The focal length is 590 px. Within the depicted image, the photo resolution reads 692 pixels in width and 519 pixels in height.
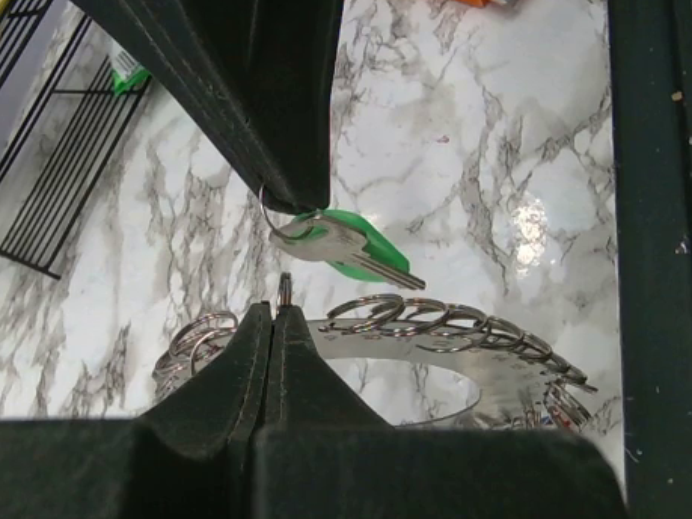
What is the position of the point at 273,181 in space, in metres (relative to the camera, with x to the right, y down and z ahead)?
(-0.018, -0.019, 0.142)

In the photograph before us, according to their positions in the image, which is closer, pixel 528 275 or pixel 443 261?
pixel 528 275

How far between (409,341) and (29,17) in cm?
52.4

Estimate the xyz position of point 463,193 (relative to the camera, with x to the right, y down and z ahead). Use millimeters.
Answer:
(78, -44, 402)

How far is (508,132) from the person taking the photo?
405mm

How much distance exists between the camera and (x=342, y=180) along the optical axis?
45.4 cm

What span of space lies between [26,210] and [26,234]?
0.037 meters

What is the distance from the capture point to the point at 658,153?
0.359 meters

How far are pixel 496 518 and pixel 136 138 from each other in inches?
24.82

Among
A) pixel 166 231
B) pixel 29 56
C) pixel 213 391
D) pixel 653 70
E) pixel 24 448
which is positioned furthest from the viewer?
pixel 29 56

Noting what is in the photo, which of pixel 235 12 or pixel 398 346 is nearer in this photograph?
pixel 235 12

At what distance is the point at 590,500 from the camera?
0.108ft

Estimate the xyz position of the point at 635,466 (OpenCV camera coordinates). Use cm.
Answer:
(14.1, 10.1, 30.0)

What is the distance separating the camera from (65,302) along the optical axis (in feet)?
1.801

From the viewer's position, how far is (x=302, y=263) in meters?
0.440

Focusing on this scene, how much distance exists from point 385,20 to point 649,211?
10.75 inches

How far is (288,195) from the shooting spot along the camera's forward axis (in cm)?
14.3

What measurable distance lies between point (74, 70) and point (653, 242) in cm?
68.2

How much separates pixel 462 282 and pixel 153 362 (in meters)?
0.255

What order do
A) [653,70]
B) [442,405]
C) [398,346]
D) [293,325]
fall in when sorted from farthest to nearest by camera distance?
[653,70]
[442,405]
[398,346]
[293,325]

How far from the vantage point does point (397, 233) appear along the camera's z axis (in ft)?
1.356

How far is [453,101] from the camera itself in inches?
17.17

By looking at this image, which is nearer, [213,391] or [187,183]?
[213,391]
